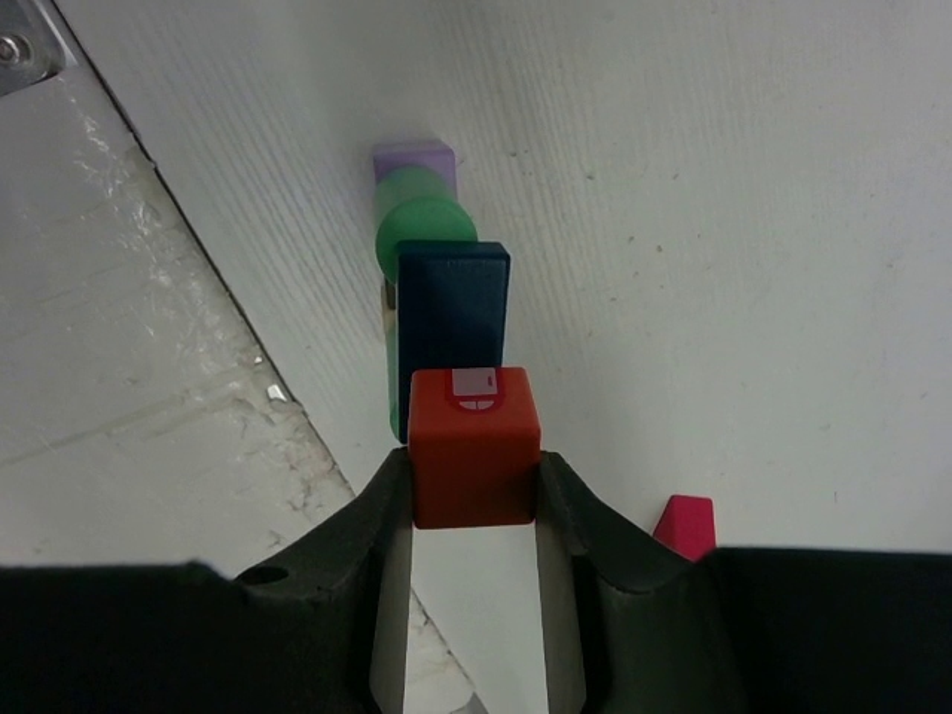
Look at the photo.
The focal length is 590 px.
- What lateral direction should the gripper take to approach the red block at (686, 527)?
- Right
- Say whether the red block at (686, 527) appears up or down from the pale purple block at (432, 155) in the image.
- Down
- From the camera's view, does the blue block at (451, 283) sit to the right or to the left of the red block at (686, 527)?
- Left
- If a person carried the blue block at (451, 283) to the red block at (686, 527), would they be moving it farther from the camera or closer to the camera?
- Farther
